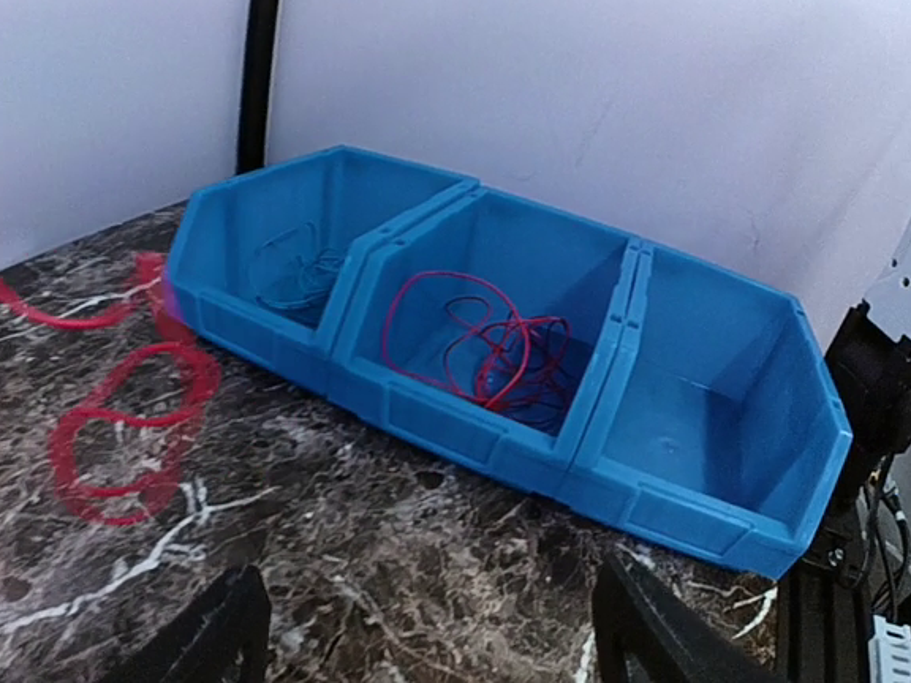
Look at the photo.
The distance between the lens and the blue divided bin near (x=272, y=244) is 46.0 cm.
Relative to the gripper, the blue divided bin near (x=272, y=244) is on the left.
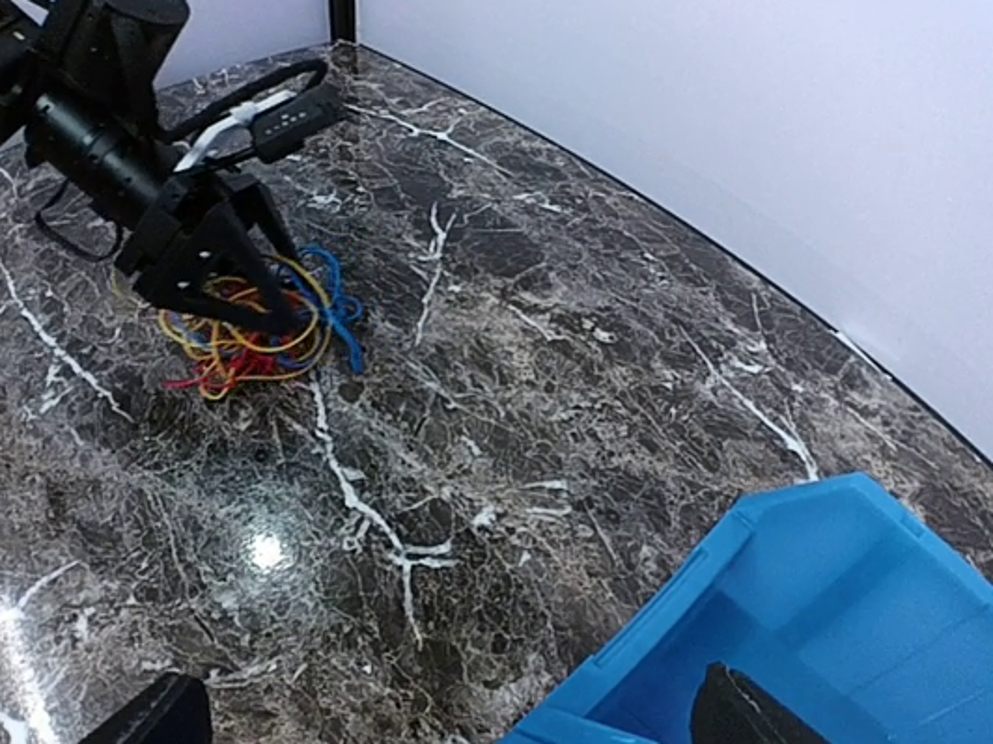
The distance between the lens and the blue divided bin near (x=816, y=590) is 25.3 cm.
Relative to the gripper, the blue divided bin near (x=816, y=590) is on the right.
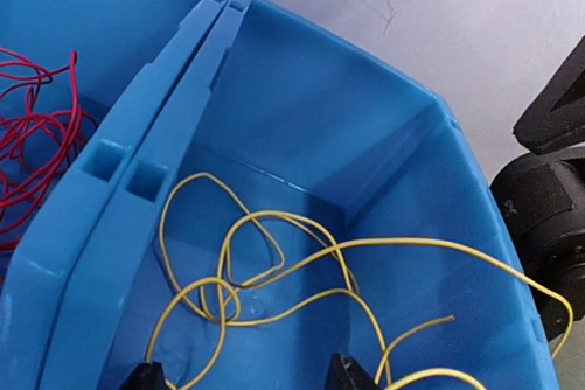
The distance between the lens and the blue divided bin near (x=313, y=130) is 25.3 cm.
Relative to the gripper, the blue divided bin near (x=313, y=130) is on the right.
